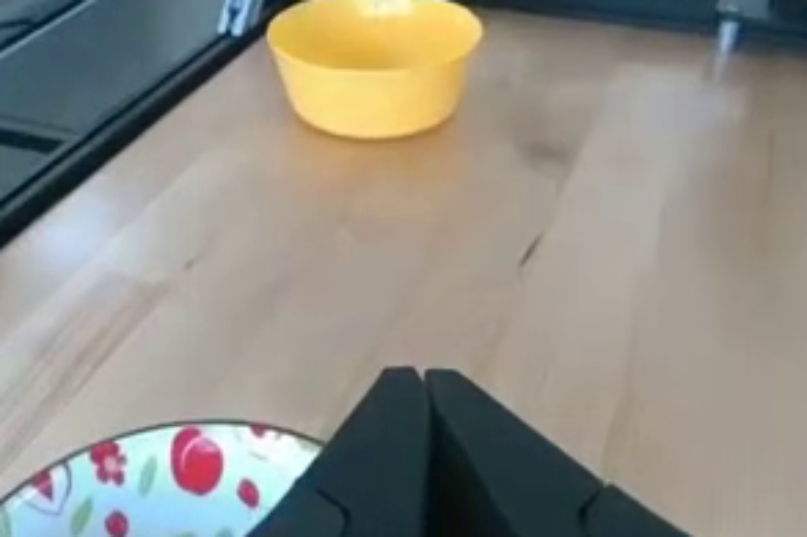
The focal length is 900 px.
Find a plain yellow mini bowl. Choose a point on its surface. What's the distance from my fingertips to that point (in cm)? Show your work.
Where the fingertips would meet: pixel (418, 423), depth ≈ 10.9 cm
Plain yellow mini bowl: pixel (375, 48), depth ≈ 57.8 cm
Ahead = object depth − fingertip depth = 57.8 − 10.9 = 46.9 cm
Right of the fingertips ≈ 1.8 cm
Down from the fingertips ≈ -16.2 cm
Straight-line distance = √(ahead² + right² + down²) = √(46.9² + 1.8² + (-16.2)²) = 49.7 cm
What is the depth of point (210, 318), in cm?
39.2
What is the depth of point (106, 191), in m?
0.487
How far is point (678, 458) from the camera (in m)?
0.314
